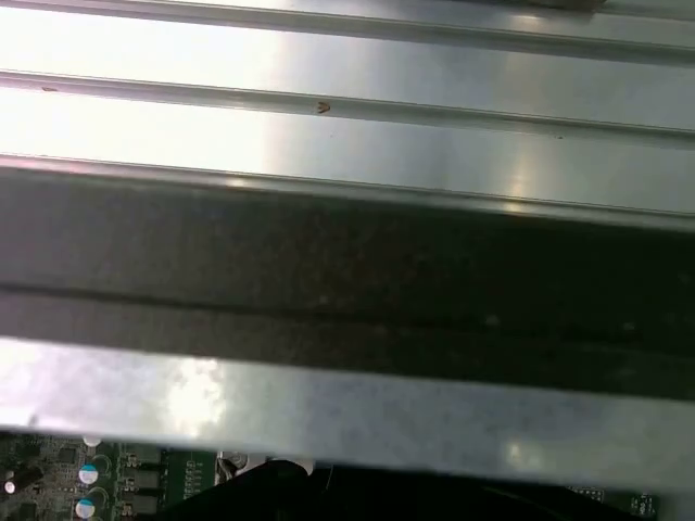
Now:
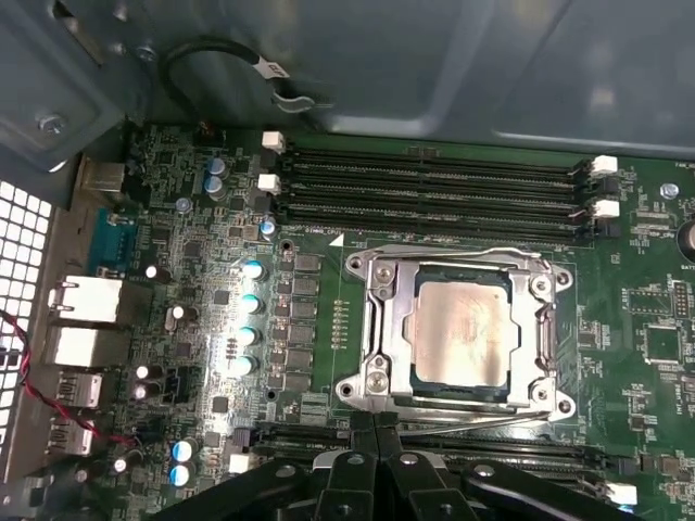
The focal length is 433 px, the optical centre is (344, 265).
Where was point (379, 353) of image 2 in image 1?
out of view
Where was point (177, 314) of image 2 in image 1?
[9, 488]
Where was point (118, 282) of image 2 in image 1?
out of view
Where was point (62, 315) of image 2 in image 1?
out of view
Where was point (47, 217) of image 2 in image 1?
out of view
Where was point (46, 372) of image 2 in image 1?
out of view
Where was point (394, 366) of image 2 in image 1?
out of view
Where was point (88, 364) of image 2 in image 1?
out of view
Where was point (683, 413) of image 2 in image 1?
out of view
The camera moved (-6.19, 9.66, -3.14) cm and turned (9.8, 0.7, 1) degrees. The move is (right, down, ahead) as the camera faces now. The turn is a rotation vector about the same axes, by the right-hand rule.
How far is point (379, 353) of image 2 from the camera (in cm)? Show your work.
Match in image 1: out of view, so can't triangulate
Estimated depth ≈ 18.4 cm
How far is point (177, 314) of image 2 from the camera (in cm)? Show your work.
Match in image 1: (9, 488)
Lens distortion: small
Corrected for the turn = (9, 488) rotated by (-9.8, -0.7, -1) degrees = (-34, 602)
Disparity in y = 602 − 314 = 288 px
Pixels from centre = 602 − 265 = 337 px
Depth = (focal length × move down − pixels from centre × move ahead) / disparity = (433 × 9.66 − 337 × (-3.14)) / 288 = (4182.78 − (-1058.18)) / 288 = 5240.96 / 288 = 18.2 cm
